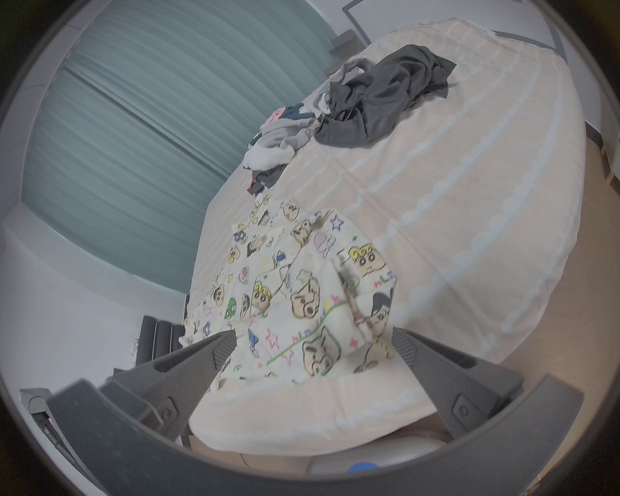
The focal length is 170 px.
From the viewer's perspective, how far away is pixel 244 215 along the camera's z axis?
0.521 meters

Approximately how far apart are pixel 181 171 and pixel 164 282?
1381mm

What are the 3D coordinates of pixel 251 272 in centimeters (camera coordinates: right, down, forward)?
(-11.7, 5.0, 32.3)

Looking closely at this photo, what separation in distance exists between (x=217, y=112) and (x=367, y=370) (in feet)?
5.582

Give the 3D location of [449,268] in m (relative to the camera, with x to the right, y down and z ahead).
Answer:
(0.131, 0.020, 0.128)

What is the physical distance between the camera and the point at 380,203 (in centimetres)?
21.1

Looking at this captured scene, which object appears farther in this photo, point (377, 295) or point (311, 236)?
point (311, 236)

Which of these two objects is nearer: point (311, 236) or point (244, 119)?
point (311, 236)

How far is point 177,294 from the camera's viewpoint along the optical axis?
179.4 cm

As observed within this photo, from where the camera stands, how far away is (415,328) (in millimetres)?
129

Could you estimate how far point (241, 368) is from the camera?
20.7cm

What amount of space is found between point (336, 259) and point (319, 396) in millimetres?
156

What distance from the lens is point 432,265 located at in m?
0.140

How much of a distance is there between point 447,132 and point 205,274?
759 millimetres

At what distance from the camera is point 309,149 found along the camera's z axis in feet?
1.423

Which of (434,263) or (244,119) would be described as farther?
(244,119)

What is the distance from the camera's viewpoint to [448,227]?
0.466ft

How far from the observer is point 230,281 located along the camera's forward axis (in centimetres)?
37.2

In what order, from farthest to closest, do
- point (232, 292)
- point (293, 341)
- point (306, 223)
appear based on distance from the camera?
point (232, 292)
point (306, 223)
point (293, 341)

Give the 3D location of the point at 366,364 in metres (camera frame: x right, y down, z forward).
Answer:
(0.051, 0.105, 0.127)

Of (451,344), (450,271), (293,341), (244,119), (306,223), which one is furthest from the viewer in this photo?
(244,119)

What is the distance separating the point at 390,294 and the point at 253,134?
1.608 m

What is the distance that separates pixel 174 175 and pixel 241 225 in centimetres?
136.4
